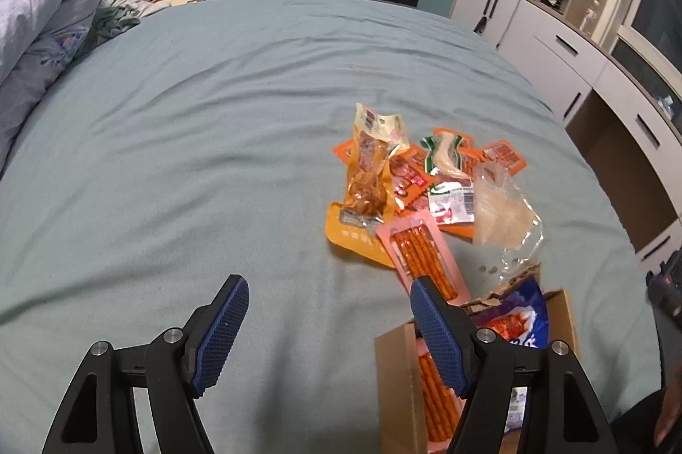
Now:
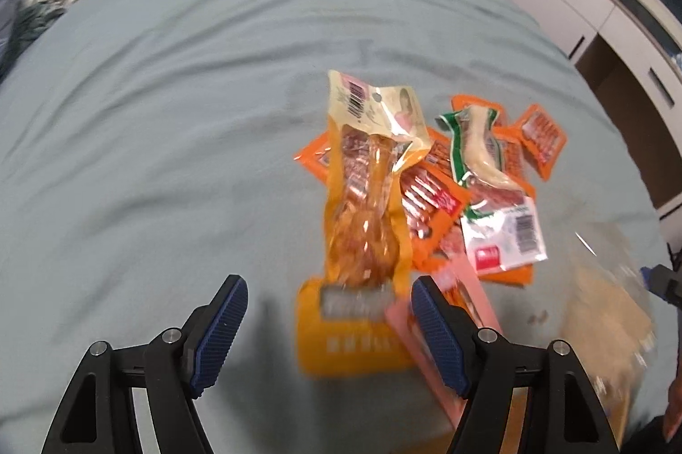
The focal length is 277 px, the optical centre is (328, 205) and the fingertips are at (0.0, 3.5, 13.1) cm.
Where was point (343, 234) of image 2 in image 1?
[356, 182]
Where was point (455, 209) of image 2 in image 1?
[423, 185]
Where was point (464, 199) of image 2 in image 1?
[430, 180]
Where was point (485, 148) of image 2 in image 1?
[448, 155]
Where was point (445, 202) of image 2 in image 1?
[417, 180]
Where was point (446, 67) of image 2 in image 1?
[434, 111]
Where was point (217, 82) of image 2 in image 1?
[285, 102]
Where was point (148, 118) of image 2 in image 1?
[238, 115]
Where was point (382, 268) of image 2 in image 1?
[375, 200]
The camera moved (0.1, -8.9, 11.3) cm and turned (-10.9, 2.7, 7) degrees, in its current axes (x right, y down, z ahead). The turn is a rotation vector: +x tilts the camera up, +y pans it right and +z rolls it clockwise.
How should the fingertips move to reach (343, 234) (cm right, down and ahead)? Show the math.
Match in image 1: (356, 182)
Lens distortion: small
Without the rotation = (356, 182) rotated by (10.9, -2.7, -7) degrees = (337, 125)
Parallax in y = 125 − 234 = -109 px
Pixels from centre = 125 − 205 = -80 px
Depth = (focal length × move down − pixels from centre × move ahead) ÷ parallax = (277 × (-8.9) − (-80) × 11.3) ÷ (-109) = (-2465.3 − (-904)) ÷ (-109) = -1561.3 ÷ (-109) = 14.3 cm
Right of the camera = (x − centre x) × depth ÷ focal length = (343 − 328) × 14.3 ÷ 277 = 0.8 cm
Down from the camera = (y − centre y) × depth ÷ focal length = (234 − 205) × 14.3 ÷ 277 = 1.5 cm
Offset = (right, down, depth) − fingertips = (0.8, 1.5, 14.3) − (0.0, 3.5, 13.1) = (0.8, -2.0, 1.2) cm
Between the fingers? no
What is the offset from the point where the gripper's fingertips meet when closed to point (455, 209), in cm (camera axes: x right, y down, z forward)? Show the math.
Match in image 1: (423, 185)
Lens distortion: small
Without the rotation = (423, 185) rotated by (10.9, -2.7, -7) degrees = (405, 120)
Parallax in y = 120 − 209 = -89 px
Pixels from centre = 120 − 205 = -85 px
Depth = (focal length × move down − pixels from centre × move ahead) ÷ parallax = (277 × (-8.9) − (-85) × 11.3) ÷ (-89) = (-2465.3 − (-960.5)) ÷ (-89) = -1504.8 ÷ (-89) = 16.9 cm
Right of the camera ≈ 8.4 cm
Down from the camera ≈ 0.3 cm
Offset = (right, down, depth) − fingertips = (8.4, 0.3, 16.9) − (0.0, 3.5, 13.1) = (8.4, -3.2, 3.8) cm
Between the fingers? no
